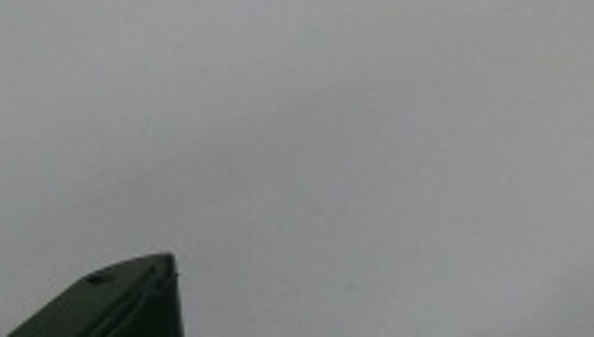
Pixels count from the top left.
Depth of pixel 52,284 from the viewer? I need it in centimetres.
13.9 centimetres.

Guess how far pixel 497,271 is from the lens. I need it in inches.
Maybe 5.3 inches.

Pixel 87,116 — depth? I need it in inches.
Somewhere near 6.5 inches.

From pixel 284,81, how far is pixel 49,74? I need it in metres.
Somewhere around 0.054 metres.

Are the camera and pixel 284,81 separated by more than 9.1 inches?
No

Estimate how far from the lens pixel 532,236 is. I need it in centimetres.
I'd estimate 14.0 centimetres.

